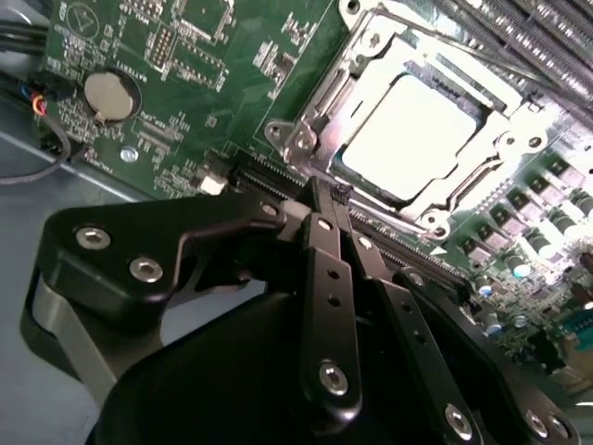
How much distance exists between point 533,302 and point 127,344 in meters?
0.21

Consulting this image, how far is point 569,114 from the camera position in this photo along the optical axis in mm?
146

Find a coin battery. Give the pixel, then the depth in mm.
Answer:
[109,94], 149 mm

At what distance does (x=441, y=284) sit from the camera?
0.20 meters

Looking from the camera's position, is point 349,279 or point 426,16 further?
point 426,16

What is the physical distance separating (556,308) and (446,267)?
72 mm

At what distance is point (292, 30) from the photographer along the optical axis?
0.448ft

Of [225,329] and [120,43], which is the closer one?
[225,329]

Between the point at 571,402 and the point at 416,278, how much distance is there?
0.16 meters

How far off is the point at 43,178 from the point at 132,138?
0.04 m

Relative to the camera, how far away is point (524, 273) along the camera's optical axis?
182 millimetres

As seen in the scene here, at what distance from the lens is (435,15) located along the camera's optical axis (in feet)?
0.42

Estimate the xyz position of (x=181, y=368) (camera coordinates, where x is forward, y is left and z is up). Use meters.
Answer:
(0.061, 0.019, -0.025)

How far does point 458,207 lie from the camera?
16.8 centimetres

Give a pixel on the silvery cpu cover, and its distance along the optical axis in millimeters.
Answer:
(319, 108), 145 millimeters

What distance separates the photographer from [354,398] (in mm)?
61

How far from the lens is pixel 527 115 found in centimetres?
14.6

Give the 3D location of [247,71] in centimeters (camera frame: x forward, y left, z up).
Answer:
(14.6, 1.9, 5.9)

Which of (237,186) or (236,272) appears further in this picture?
(237,186)
